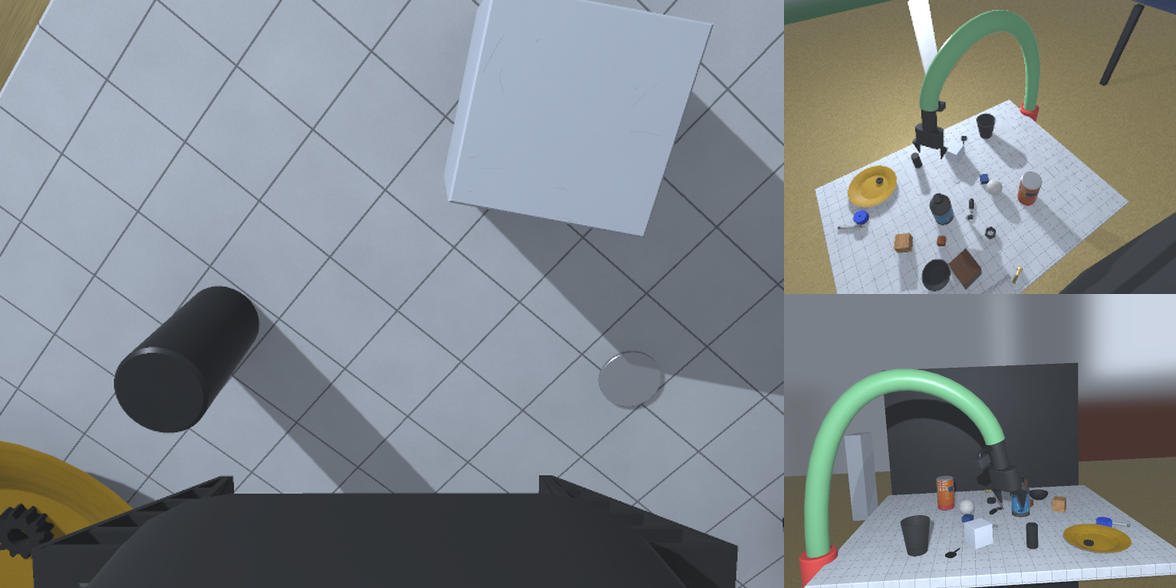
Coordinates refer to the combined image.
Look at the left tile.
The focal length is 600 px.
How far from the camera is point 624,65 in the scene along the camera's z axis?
16.0 cm

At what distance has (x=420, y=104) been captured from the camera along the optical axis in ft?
0.73

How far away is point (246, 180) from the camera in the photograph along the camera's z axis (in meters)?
0.23

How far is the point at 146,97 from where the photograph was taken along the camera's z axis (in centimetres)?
22.7

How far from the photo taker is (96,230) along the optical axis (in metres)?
0.25

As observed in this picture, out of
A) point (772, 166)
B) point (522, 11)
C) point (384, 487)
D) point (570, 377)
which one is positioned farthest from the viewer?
point (384, 487)

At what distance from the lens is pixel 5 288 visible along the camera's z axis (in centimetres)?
25.7

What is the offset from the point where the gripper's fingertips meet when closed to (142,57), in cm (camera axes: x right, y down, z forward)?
(-9.2, -13.9, 6.4)

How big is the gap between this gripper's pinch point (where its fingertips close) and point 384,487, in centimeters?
12.7

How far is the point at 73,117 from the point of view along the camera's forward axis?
231mm

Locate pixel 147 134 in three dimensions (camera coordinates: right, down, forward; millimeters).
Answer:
(-94, -61, 232)

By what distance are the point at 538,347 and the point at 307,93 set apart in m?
0.14

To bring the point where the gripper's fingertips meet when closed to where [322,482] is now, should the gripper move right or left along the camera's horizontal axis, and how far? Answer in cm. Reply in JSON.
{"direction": "left", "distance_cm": 3.1}

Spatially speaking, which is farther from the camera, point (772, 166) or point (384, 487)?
point (384, 487)

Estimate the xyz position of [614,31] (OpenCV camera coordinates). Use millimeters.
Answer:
(58, -69, 157)

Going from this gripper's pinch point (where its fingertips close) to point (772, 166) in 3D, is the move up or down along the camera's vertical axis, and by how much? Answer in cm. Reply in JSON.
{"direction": "up", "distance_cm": 9.8}

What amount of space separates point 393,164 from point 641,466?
172mm

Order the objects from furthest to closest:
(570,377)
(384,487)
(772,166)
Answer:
(384,487), (570,377), (772,166)

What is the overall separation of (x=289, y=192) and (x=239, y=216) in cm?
2.3

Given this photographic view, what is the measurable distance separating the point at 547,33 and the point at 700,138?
9.6 cm

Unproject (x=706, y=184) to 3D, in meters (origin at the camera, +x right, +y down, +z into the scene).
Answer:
(0.118, -0.041, 0.225)

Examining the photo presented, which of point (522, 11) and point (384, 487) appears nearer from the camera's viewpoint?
point (522, 11)

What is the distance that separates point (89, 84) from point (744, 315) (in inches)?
10.69

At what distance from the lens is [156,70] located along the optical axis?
8.81 inches

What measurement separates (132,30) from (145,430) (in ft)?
0.56

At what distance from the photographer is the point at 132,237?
0.25 m

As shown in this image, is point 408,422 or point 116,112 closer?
point 116,112
